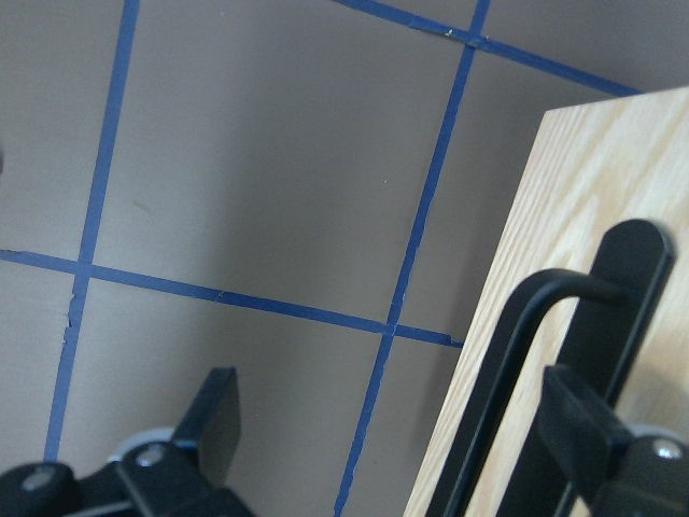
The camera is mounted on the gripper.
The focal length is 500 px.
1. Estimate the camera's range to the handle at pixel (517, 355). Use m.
Approximately 0.145 metres
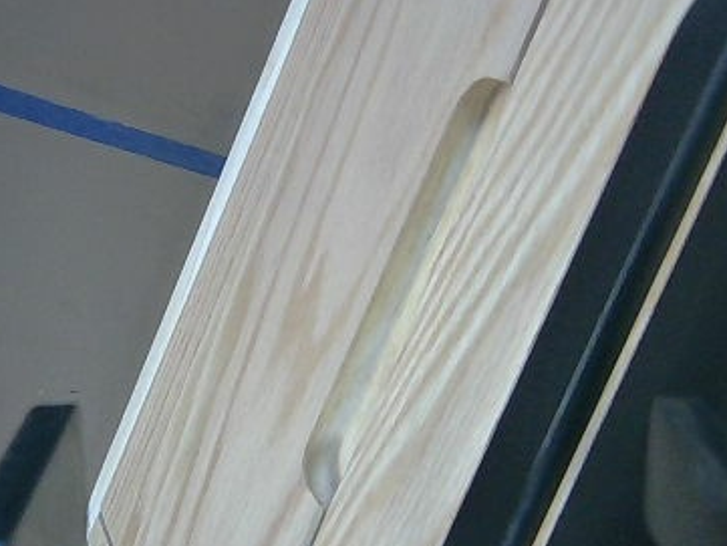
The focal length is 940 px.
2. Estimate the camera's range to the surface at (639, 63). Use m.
Approximately 0.204 metres
